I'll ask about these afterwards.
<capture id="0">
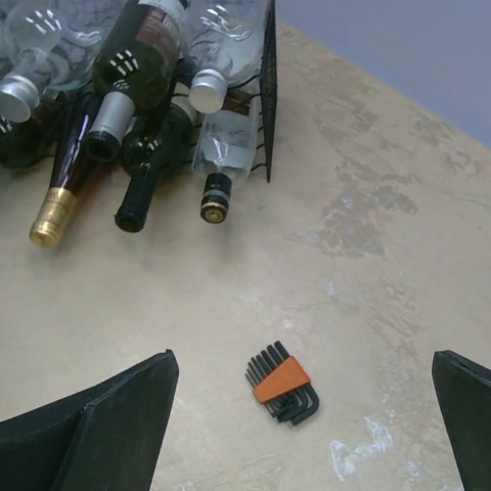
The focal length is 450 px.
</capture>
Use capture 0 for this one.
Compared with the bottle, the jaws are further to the right in the image.
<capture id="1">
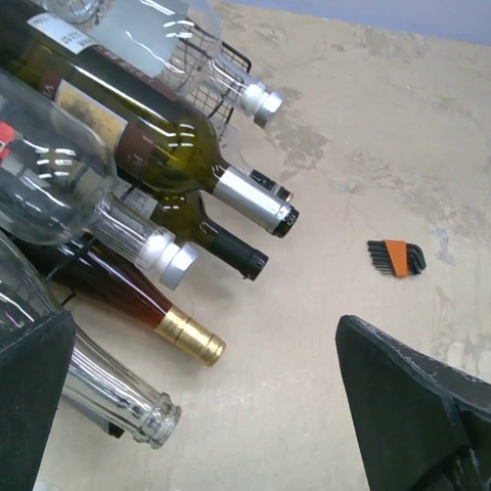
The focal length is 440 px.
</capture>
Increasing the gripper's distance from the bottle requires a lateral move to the right.
